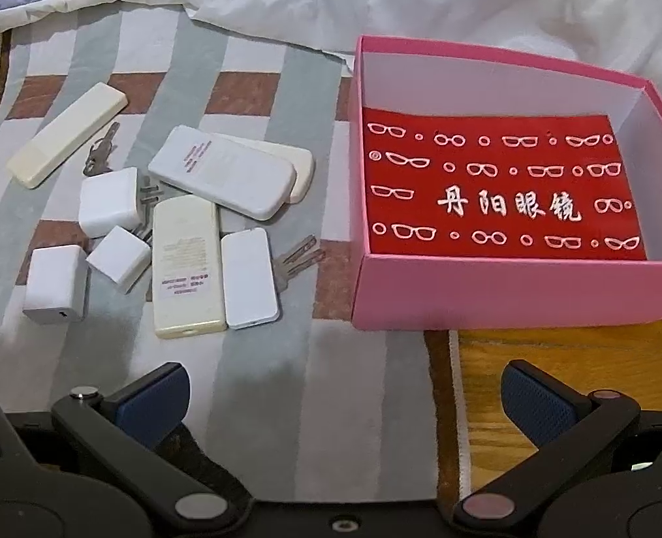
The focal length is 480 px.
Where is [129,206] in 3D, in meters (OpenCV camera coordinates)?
(-0.167, -0.050, 0.376)

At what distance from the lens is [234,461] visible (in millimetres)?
315

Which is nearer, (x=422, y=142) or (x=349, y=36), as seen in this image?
(x=422, y=142)

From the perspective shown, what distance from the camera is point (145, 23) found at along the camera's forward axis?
491mm

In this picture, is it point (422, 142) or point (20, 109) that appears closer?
point (422, 142)

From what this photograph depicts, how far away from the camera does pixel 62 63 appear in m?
0.496

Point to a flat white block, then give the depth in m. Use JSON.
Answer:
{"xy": [249, 286], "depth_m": 0.361}

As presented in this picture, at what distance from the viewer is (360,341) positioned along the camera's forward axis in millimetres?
359

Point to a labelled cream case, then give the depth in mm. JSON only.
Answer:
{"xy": [189, 263], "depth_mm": 367}

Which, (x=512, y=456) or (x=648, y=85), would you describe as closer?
(x=512, y=456)

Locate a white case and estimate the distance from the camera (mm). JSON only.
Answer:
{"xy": [222, 180], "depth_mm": 386}

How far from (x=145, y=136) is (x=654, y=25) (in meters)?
0.547

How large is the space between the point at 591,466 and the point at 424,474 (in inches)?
10.76

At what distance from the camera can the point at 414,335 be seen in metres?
0.362

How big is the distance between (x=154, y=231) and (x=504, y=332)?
0.294 m

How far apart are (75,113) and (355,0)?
317mm

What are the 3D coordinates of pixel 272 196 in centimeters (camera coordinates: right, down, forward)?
(-4.6, -5.7, 37.9)

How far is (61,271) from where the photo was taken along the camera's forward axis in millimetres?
350

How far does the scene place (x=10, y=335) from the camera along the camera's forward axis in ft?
1.143

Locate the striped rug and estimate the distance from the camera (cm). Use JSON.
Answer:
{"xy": [245, 417], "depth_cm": 33.0}

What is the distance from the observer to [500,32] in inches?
18.12
